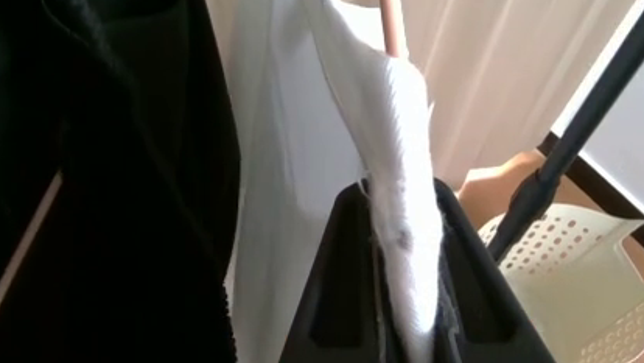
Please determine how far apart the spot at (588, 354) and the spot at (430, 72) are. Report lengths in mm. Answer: That's roughly 710 millimetres.
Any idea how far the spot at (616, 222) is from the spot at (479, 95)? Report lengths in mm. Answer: roughly 410 millimetres
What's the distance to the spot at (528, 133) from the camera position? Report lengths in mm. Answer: It's 1437 millimetres away.
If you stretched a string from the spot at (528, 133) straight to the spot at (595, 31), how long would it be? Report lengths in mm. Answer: The distance is about 343 millimetres.
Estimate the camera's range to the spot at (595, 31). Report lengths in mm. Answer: The camera is 1173 millimetres from the spot at (595, 31).
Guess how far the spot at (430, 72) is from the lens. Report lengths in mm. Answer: Approximately 874 millimetres.
